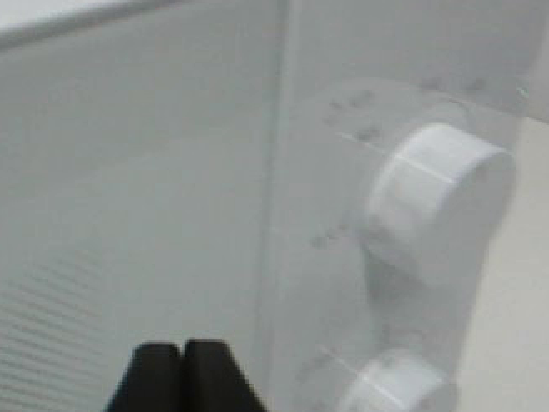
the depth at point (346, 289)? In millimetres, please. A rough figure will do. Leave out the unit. 257
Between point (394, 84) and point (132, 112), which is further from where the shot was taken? point (394, 84)
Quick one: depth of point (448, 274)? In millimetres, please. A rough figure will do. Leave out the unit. 257
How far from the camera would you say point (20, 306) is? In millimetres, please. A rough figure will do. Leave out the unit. 160
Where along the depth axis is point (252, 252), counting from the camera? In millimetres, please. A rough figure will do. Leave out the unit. 213
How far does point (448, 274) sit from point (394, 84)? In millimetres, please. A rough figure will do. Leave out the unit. 63
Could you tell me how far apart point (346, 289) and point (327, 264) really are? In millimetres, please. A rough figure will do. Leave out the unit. 18
